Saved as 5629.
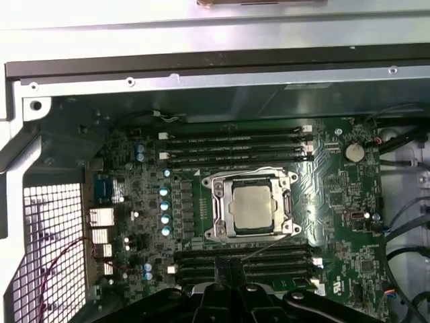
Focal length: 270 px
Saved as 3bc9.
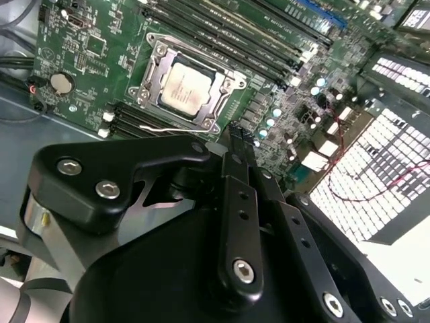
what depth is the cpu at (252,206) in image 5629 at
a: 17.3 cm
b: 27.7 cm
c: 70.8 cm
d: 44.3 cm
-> b
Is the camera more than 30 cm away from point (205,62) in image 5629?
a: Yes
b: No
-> b
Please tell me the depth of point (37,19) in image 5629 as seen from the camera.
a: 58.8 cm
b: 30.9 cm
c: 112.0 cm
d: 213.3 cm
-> b
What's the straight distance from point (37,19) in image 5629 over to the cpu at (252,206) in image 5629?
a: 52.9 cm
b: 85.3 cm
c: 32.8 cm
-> c
